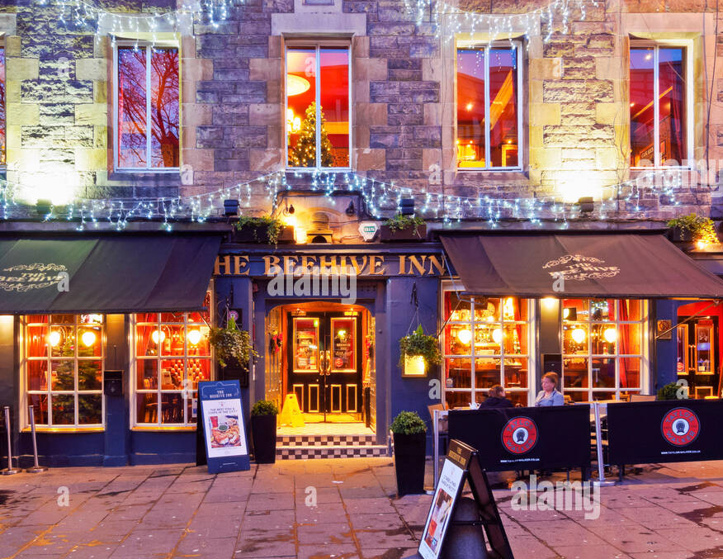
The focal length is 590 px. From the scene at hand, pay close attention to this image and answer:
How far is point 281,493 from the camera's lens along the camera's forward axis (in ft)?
27.5

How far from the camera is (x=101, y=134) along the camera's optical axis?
35.2 feet

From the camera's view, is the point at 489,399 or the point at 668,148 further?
the point at 668,148

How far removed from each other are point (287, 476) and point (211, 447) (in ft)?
4.63

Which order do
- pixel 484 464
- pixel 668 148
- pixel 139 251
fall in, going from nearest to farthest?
pixel 484 464 < pixel 139 251 < pixel 668 148

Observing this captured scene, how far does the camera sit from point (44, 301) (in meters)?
8.85

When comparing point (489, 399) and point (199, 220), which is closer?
point (489, 399)

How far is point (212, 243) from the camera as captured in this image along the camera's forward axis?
10.5 meters

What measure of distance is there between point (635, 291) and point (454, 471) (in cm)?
556

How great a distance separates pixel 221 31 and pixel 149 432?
751 cm

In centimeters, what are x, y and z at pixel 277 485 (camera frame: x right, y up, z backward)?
(-130, -318, -880)

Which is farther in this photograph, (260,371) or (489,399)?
(260,371)

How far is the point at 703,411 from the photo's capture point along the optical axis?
8.97m

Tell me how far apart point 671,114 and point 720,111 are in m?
0.79

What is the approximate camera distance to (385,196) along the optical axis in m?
11.1

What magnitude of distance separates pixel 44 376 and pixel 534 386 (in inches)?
362

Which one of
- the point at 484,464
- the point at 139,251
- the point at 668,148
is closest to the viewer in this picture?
the point at 484,464

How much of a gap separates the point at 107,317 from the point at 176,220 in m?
2.18

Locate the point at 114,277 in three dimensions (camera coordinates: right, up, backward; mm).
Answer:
(-4127, 25, -9520)

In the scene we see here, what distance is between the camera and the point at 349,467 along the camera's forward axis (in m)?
10.00

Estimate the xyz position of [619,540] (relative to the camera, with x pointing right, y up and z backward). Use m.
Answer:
(2.82, -2.88, -6.56)

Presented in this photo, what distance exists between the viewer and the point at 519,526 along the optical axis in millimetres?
7026

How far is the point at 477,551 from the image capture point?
5.67 meters
